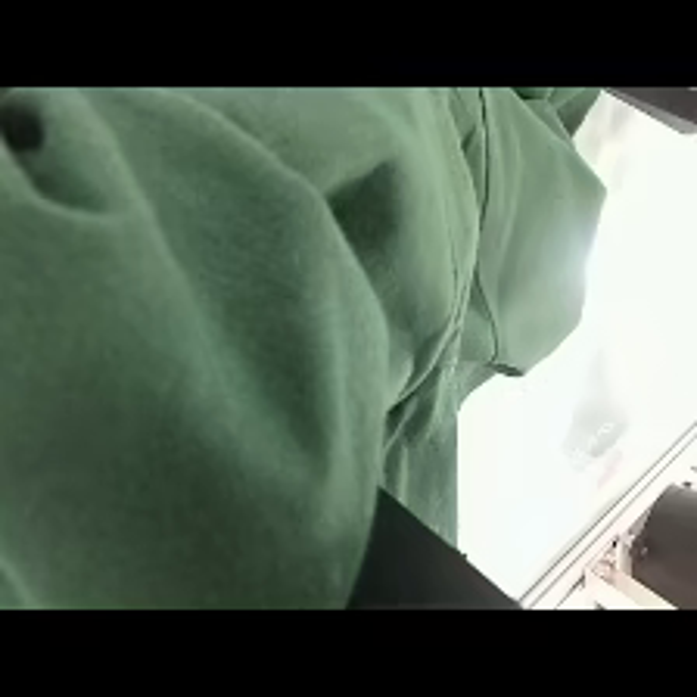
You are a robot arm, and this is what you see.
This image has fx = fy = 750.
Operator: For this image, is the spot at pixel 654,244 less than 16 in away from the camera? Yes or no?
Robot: No.
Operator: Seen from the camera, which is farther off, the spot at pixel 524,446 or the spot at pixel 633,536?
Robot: The spot at pixel 633,536 is farther.
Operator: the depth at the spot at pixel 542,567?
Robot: Close to 20 in.
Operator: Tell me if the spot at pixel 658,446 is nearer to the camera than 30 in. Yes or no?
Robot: Yes.
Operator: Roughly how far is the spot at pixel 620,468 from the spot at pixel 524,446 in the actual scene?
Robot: About 7 in.
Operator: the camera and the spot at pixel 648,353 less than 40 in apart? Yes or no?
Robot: Yes.
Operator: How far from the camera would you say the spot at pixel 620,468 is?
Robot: Estimated at 22 in.
